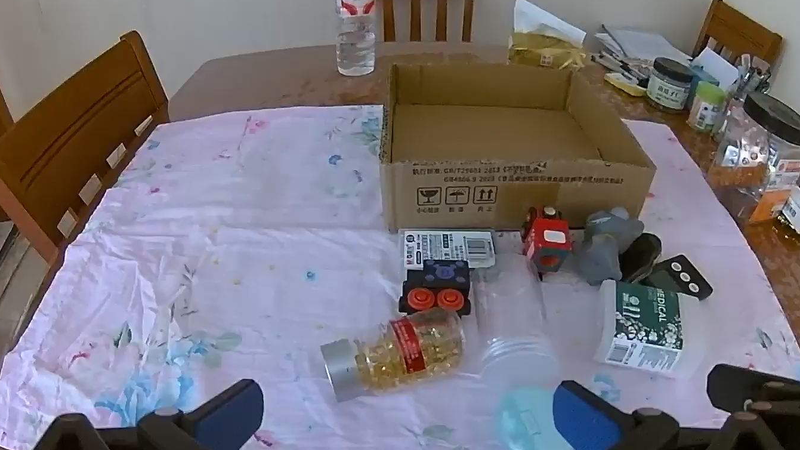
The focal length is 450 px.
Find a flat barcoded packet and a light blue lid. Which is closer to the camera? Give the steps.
Flat barcoded packet: pixel (450, 248), depth ≈ 37.7 cm
Light blue lid: pixel (525, 430), depth ≈ 25.6 cm
Depths: 25.6 < 37.7
Answer: light blue lid
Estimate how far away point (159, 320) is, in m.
0.330
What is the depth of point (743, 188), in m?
0.409
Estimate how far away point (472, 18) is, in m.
1.290
